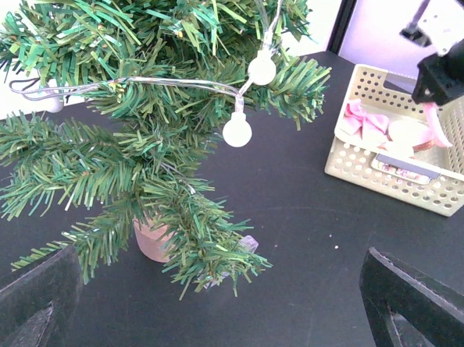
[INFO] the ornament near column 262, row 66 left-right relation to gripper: Right
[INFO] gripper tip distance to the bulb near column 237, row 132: 8.6 cm
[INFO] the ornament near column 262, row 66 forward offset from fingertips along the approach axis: 9.9 cm
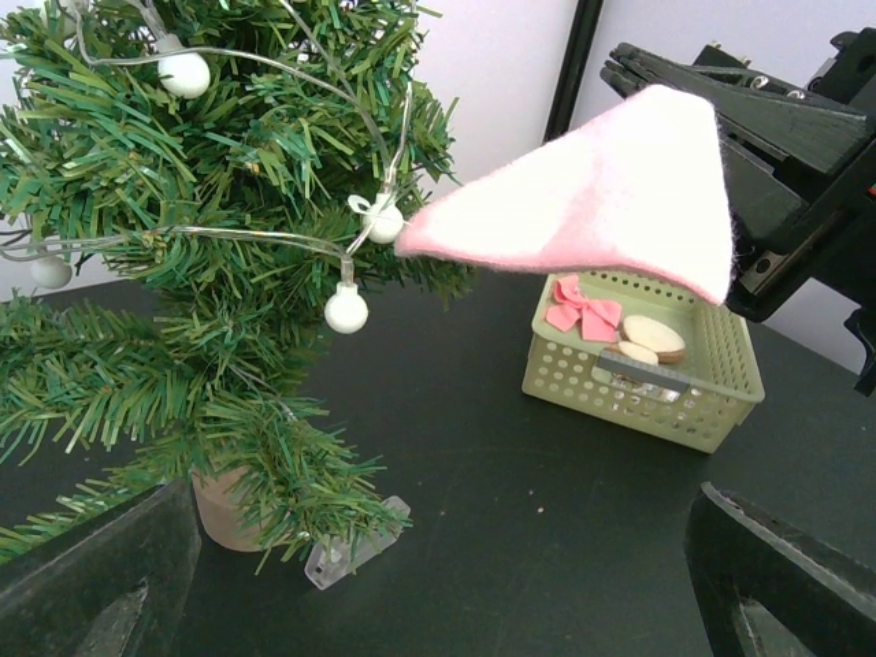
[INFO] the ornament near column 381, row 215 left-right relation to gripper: Left
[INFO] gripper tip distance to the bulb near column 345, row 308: 11.1 cm
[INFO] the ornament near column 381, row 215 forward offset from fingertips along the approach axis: 12.5 cm
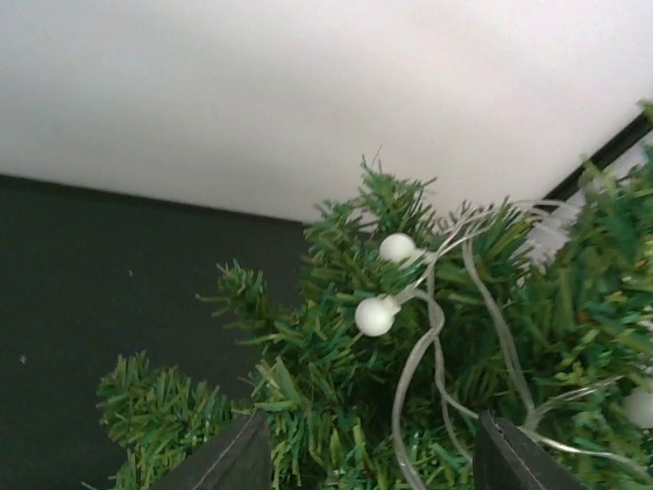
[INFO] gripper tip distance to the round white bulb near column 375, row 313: 8.5 cm
